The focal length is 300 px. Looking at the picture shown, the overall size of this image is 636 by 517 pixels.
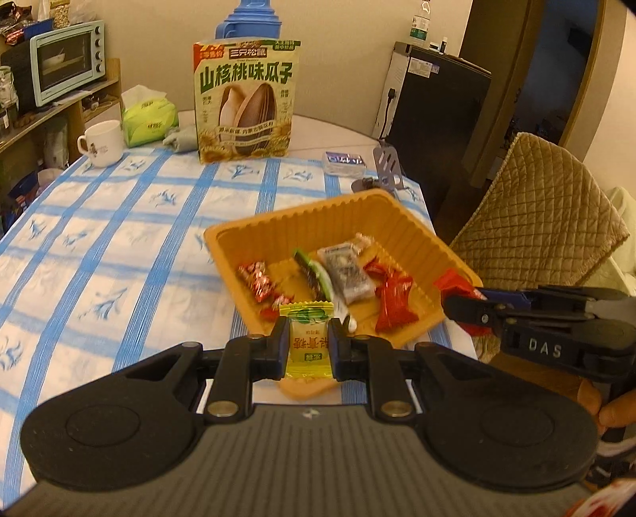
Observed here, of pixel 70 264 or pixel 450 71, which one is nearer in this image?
pixel 70 264

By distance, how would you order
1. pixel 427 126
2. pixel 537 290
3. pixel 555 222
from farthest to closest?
pixel 427 126
pixel 555 222
pixel 537 290

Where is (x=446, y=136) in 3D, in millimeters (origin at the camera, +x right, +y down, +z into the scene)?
(470, -393, 885)

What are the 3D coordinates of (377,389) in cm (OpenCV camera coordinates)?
(1.7, 3.5, 6.8)

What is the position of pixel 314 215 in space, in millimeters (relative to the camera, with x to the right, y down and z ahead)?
(6, -47, 388)

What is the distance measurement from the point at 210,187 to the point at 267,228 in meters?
0.21

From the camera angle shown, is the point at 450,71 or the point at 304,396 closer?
the point at 304,396

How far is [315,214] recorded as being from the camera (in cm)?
39.0

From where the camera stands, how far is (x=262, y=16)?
473mm

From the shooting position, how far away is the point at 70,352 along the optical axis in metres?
0.24

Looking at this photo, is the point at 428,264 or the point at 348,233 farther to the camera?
the point at 348,233

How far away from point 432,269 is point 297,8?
1.11 m

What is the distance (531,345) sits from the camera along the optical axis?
0.12 m

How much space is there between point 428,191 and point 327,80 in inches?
23.95

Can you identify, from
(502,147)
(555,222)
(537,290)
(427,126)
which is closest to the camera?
(537,290)

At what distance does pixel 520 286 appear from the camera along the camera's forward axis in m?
0.64

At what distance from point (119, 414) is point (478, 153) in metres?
3.00

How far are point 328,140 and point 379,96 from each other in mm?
576

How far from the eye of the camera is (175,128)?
2.042 ft

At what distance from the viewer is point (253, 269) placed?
1.155 ft

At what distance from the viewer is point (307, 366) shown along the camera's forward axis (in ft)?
0.48

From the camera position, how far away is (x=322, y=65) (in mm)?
1031

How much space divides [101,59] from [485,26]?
8.885ft
